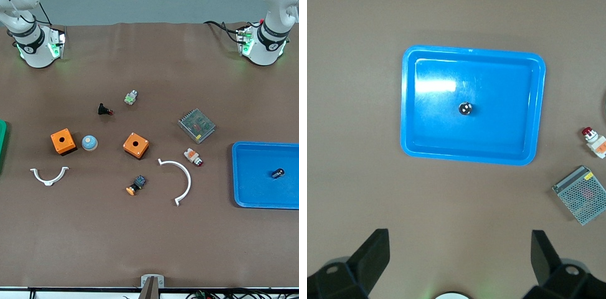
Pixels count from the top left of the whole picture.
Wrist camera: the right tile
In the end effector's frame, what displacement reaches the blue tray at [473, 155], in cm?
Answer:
right by 0.5 cm / up by 1.4 cm / forward by 43.8 cm
